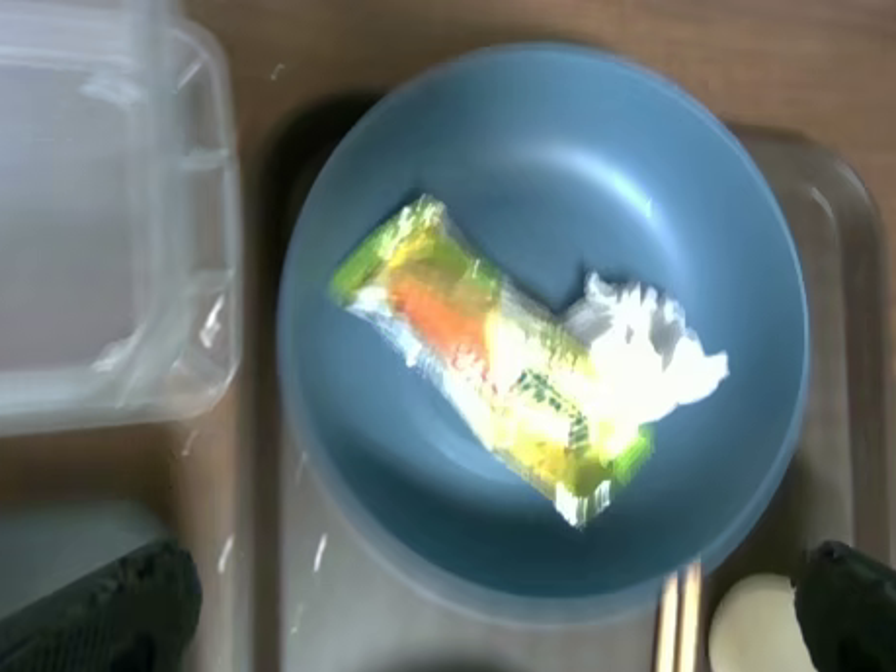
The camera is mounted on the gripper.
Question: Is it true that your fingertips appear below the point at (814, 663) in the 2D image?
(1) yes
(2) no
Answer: (2) no

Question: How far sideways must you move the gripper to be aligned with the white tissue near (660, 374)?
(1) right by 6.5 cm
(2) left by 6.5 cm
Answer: (1) right by 6.5 cm

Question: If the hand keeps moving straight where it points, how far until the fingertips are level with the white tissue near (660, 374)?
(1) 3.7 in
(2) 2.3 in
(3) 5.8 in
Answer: (3) 5.8 in

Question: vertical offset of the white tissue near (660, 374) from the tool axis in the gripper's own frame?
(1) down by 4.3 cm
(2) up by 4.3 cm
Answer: (1) down by 4.3 cm

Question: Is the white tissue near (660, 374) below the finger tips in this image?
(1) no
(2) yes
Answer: (1) no

